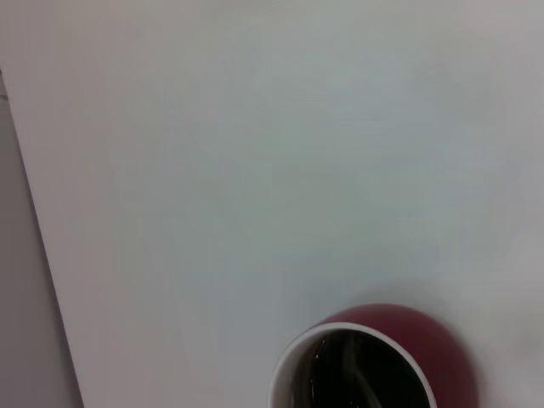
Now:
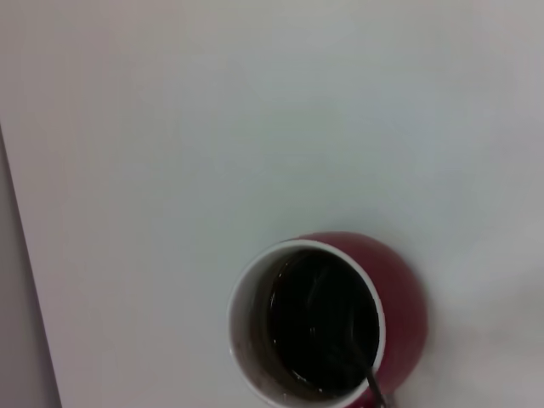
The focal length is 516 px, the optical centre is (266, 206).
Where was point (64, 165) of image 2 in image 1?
[94, 236]
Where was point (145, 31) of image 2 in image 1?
[169, 102]
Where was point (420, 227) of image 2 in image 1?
[459, 294]
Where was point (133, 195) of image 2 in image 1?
[162, 264]
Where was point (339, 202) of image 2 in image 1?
[373, 269]
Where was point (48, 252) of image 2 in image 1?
[81, 324]
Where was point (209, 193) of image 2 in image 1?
[239, 261]
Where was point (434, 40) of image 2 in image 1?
[459, 103]
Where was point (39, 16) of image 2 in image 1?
[66, 91]
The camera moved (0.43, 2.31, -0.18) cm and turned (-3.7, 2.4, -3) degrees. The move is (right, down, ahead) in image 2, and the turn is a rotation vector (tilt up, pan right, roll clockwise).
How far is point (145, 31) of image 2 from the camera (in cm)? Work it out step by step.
In image 1: (169, 102)
Lens distortion: small
Corrected for the turn = (169, 102) rotated by (3.7, -2.4, 3) degrees = (151, 60)
Shift in y = 60 - 31 = 29 px
Pixels from centre = 60 - 206 = -146 px
Depth = (focal length × move down - pixels from centre × move ahead) / shift = (516 × 2.31 - (-146) × (-0.18)) / 29 = (1191.96 - 26.28) / 29 = 1165.68 / 29 = 40.2 cm
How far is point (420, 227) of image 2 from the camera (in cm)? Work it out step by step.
In image 1: (459, 294)
Lens distortion: small
Corrected for the turn = (459, 294) rotated by (3.7, -2.4, 3) degrees = (429, 268)
Shift in y = 268 - 227 = 41 px
Pixels from centre = 268 - 206 = 62 px
Depth = (focal length × move down - pixels from centre × move ahead) / shift = (516 × 2.31 - 62 × (-0.18)) / 41 = (1191.96 - (-11.16)) / 41 = 1203.12 / 41 = 29.3 cm
